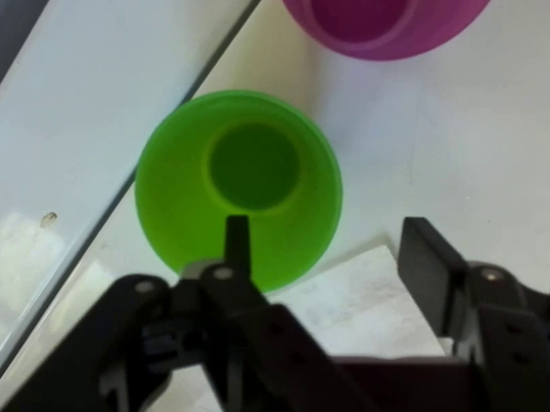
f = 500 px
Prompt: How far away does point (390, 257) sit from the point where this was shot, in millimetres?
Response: I'd say 277 mm.

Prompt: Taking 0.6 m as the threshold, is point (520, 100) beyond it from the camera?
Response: no

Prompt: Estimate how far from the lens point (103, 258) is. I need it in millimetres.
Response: Depth: 285 mm.

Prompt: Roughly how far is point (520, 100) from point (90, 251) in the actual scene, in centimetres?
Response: It's about 24.3 cm.

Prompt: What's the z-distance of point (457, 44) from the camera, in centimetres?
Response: 25.4 cm.

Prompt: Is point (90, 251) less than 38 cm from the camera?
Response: yes

